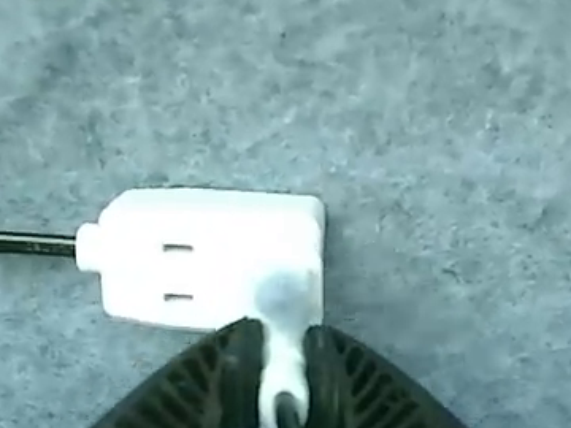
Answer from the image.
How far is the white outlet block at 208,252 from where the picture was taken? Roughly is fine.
~16 cm
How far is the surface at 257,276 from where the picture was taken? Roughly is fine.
~15 cm
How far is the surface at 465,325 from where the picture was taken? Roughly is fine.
~17 cm
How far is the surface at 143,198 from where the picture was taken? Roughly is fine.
~17 cm
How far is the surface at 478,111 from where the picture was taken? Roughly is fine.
~15 cm
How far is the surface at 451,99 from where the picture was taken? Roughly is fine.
~15 cm
